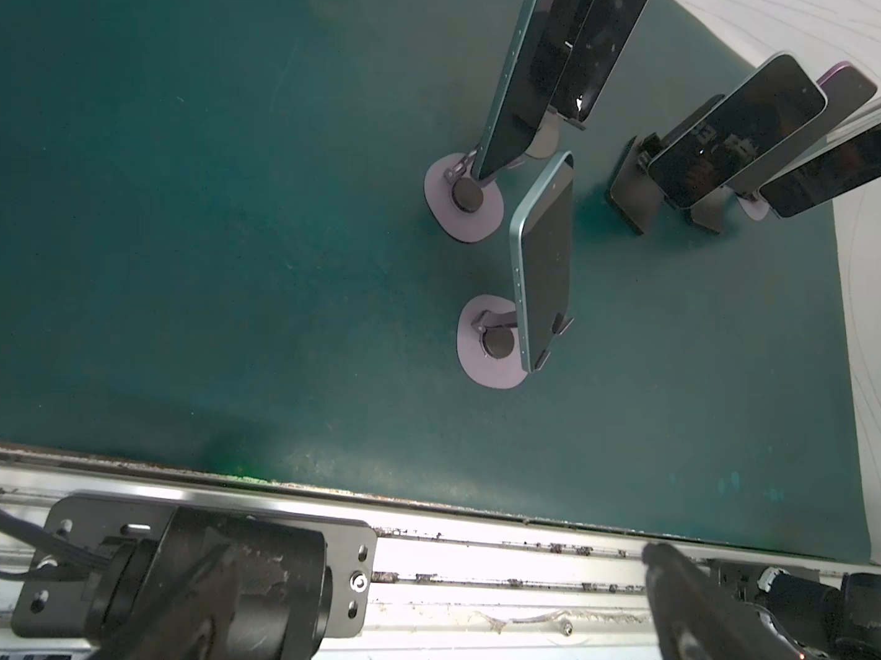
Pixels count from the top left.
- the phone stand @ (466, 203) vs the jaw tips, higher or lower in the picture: higher
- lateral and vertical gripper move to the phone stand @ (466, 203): right by 0.031 m and up by 0.012 m
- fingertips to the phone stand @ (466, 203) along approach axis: 0.351 m
